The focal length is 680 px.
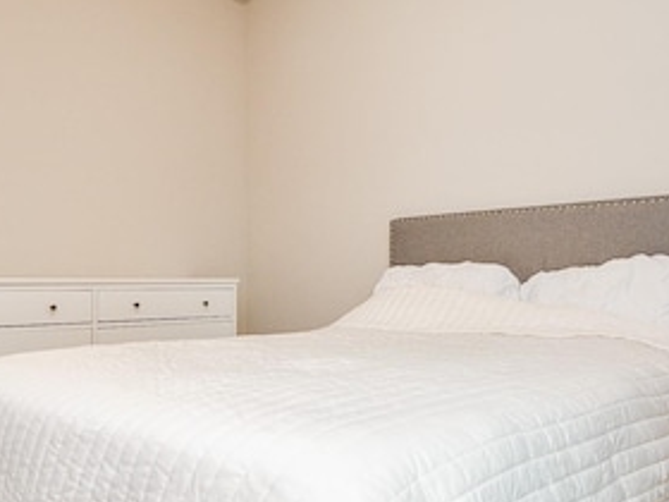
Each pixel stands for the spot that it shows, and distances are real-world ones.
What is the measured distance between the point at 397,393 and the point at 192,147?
9.22ft

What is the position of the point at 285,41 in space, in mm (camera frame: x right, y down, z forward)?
(-261, -1126, 3742)

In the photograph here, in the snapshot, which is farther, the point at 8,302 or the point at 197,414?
the point at 8,302

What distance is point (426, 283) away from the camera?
261cm

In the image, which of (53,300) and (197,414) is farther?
(53,300)

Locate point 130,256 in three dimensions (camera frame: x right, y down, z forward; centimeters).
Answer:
(-101, 3, 341)

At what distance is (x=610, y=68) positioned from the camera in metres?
2.49

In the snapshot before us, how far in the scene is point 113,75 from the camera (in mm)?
3377

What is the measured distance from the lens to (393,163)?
10.5ft

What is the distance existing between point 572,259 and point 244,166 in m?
2.08

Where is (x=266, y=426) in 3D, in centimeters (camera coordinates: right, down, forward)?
(-9, 24, 92)

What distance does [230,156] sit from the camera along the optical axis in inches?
152

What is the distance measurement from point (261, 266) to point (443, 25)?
5.29ft

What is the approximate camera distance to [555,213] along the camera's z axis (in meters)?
2.54

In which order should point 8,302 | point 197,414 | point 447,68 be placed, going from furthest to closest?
point 447,68 → point 8,302 → point 197,414

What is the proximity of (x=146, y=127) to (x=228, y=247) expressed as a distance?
78 cm

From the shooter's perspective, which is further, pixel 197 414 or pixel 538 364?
pixel 538 364

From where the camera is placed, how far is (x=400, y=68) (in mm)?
3192

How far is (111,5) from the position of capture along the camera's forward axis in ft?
11.1

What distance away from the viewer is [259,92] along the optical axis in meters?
3.90

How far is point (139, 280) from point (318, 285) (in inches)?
38.4

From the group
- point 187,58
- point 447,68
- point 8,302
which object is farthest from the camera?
point 187,58

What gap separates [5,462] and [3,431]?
6cm
